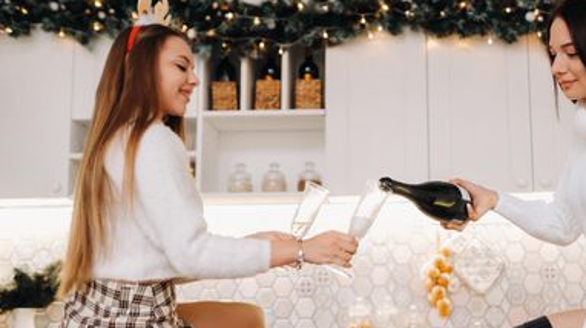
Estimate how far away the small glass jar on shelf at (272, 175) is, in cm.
324.8
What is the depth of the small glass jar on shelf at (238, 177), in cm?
324.3
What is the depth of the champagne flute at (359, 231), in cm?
162.7
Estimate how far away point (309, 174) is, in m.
3.273
